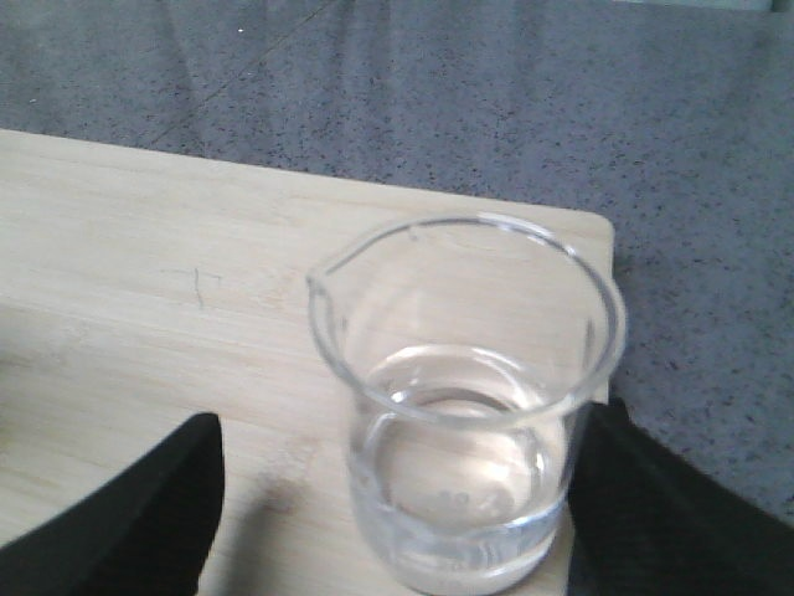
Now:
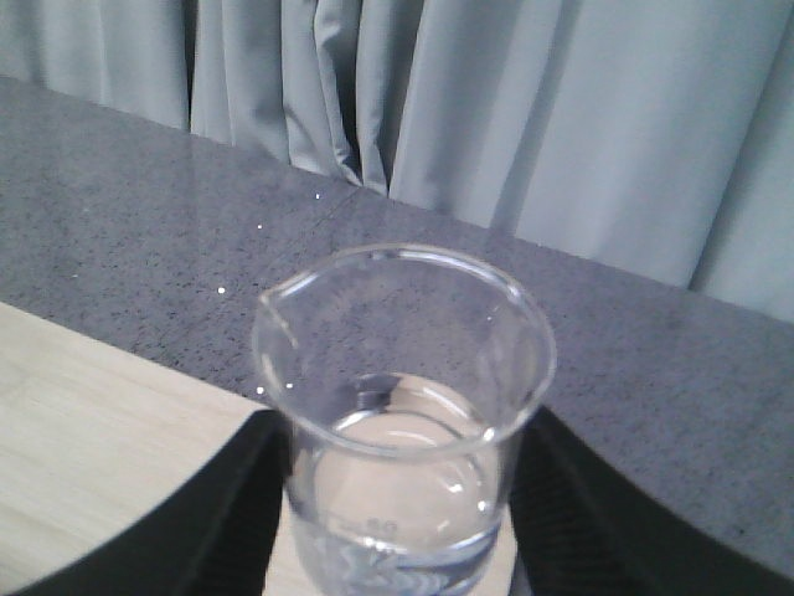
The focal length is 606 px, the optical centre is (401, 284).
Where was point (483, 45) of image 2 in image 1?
out of view
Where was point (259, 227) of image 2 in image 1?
[240, 31]
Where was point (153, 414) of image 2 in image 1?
[126, 190]
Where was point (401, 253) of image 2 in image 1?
moved
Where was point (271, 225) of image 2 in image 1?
[253, 27]
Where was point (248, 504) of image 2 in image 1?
on the gripper
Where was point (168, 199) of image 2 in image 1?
[132, 21]
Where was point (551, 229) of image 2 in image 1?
out of view
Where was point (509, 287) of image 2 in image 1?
moved
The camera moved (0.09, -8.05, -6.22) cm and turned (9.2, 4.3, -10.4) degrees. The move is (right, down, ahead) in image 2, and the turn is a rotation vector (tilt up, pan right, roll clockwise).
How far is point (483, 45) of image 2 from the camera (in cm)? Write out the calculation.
In image 1: out of view, so can't triangulate
Depth ≈ 52.8 cm
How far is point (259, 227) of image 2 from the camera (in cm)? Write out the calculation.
In image 1: (240, 31)
Lens distortion: small
With the camera's turn undone = (240, 31) rotated by (-9.2, -4.3, 10.4) degrees = (239, 107)
Shift in y = 107 − 227 = -120 px
Pixels from centre = 107 − 284 = -177 px
Depth = (focal length × move down − pixels from centre × move ahead) / shift = (606 × (-8.05) − (-177) × (-6.22)) / (-120) = (-4878.3 − 1100.94) / (-120) = -5979.24 / (-120) = 49.8 cm
